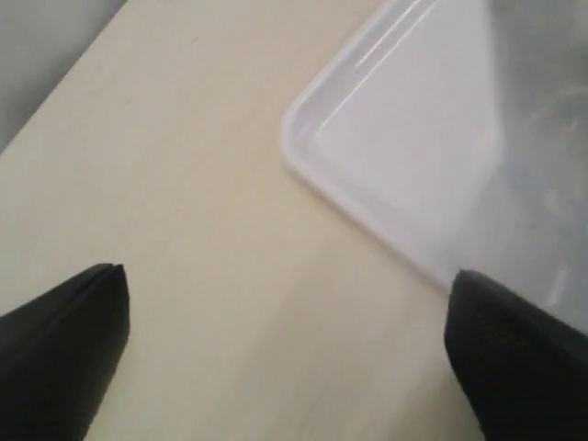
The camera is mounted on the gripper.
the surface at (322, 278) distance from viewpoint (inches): 7.8
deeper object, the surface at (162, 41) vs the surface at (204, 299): surface at (162, 41)
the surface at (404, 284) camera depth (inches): 7.2
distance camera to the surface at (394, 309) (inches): 7.1
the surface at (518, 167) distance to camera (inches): 7.3
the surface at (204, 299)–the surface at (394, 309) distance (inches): 3.6
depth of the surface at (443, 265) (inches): 7.1
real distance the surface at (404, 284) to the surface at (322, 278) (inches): 1.4
